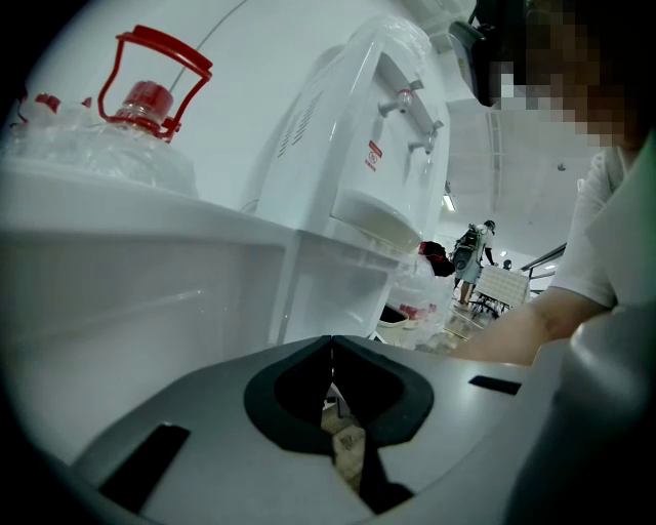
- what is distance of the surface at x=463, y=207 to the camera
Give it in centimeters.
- 425.3 centimeters.
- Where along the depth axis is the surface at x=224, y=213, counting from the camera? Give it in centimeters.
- 6.6 centimeters.
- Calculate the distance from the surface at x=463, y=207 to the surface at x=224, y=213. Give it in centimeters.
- 663.8 centimeters.
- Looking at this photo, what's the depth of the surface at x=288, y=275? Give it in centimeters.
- 16.6 centimeters.
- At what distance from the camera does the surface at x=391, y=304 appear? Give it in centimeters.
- 56.5 centimeters.
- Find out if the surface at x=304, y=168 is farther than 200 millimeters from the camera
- No.
